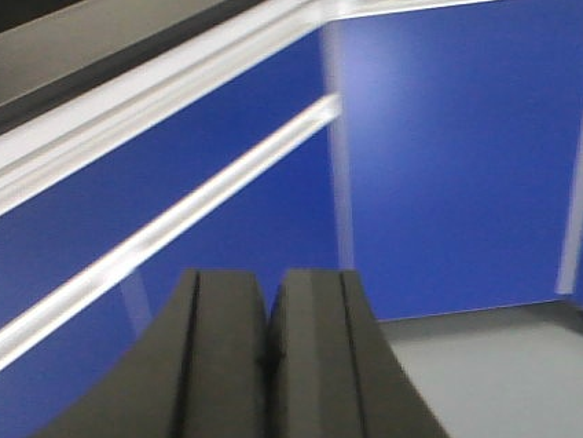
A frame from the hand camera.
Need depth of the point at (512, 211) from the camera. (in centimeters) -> approximately 112.5cm
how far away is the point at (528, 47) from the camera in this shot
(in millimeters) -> approximately 929mm
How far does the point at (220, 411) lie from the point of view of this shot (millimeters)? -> approximately 90mm
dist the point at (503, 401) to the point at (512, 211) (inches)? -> approximately 12.8in
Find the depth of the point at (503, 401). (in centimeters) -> approximately 120.1cm
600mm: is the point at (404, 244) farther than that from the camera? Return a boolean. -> true
